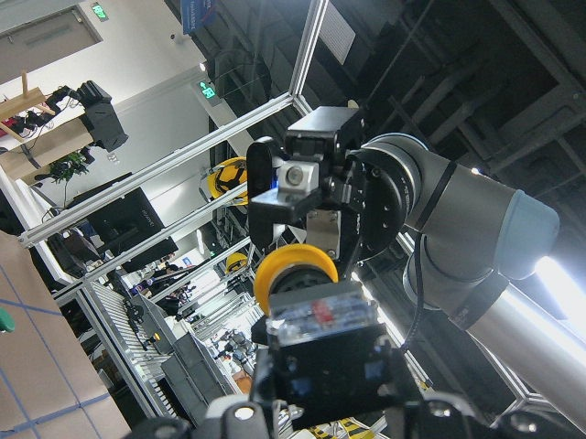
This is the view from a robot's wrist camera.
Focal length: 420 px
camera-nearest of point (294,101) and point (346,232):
Point (346,232).
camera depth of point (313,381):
0.138 m.
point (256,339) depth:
0.197 m.
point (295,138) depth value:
0.225 m.
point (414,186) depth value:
0.366 m.
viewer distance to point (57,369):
0.874 m.
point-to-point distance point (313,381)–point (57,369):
0.928 m.
